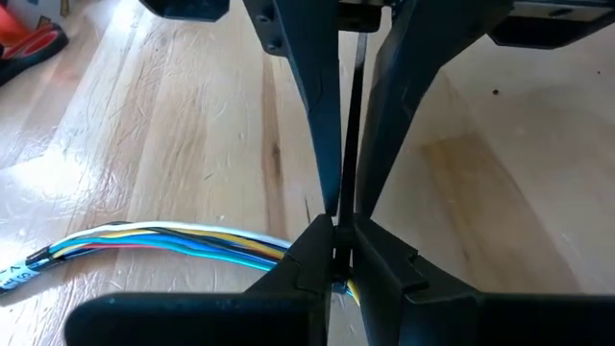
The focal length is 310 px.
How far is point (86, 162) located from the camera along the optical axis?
0.201 metres

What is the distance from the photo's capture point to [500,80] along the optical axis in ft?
0.483

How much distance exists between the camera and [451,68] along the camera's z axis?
0.160 metres

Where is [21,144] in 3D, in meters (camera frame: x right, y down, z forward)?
(-0.221, -0.024, 0.236)

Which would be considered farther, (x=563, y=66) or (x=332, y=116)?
(x=563, y=66)

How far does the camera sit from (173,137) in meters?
0.190

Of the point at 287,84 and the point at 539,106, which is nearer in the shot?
the point at 539,106

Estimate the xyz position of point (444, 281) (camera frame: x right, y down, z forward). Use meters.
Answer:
(0.027, 0.021, 0.061)

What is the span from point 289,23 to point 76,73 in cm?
28.9

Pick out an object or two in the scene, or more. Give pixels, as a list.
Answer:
- thin black tie strip (355, 125)
- cables (164, 235)

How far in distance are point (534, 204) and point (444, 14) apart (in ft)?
0.245

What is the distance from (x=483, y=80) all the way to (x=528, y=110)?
2.6 cm

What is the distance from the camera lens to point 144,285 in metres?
0.136

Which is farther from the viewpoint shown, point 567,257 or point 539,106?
point 539,106

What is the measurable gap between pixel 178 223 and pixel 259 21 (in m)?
0.095

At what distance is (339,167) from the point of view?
106mm

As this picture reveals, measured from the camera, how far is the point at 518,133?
129 millimetres

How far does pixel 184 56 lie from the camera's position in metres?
0.245
